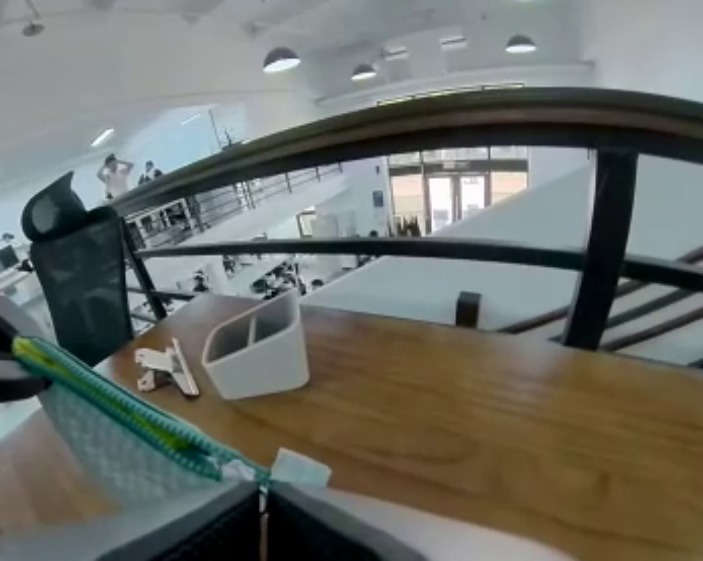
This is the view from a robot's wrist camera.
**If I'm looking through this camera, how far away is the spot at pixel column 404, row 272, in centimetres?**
Maybe 231.2 cm.

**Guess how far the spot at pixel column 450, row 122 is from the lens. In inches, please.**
Roughly 16.6 in.

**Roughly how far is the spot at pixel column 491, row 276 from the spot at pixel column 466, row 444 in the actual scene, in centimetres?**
Around 203.5 cm.

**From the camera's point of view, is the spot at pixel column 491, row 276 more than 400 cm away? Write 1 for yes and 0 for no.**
0

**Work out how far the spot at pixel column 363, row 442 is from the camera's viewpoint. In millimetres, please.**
It's about 268 mm away.

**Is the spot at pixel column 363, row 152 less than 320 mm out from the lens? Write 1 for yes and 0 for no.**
0

